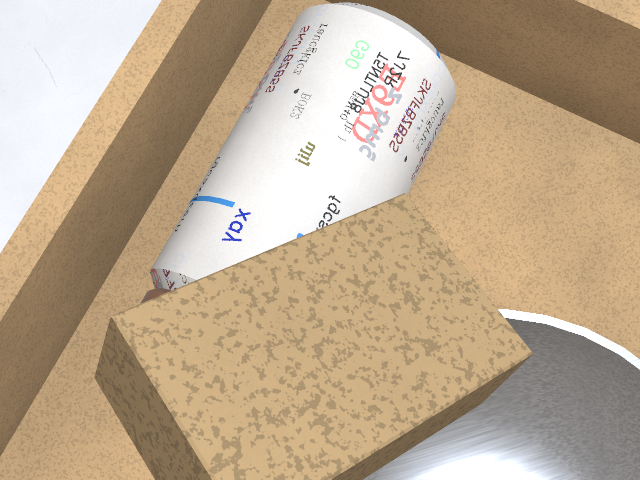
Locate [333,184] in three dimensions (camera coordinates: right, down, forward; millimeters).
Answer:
(5, -19, 305)

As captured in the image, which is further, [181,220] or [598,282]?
[598,282]

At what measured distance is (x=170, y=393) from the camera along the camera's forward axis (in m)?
0.224

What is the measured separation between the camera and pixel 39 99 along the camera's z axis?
1.269 feet

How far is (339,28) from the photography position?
12.67 inches

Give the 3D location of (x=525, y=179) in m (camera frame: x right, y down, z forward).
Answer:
(0.086, -0.025, 0.379)

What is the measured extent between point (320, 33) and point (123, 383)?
148 millimetres

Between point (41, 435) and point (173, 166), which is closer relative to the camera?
point (41, 435)

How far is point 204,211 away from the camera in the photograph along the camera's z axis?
30.7 cm

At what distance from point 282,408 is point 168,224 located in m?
0.155

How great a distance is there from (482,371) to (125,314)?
101 mm

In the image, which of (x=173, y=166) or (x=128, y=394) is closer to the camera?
(x=128, y=394)

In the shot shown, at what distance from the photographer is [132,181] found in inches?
13.31

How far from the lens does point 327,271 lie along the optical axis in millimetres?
261

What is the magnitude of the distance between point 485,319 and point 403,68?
0.099 meters

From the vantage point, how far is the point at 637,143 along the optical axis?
38.5cm

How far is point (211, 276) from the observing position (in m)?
0.248
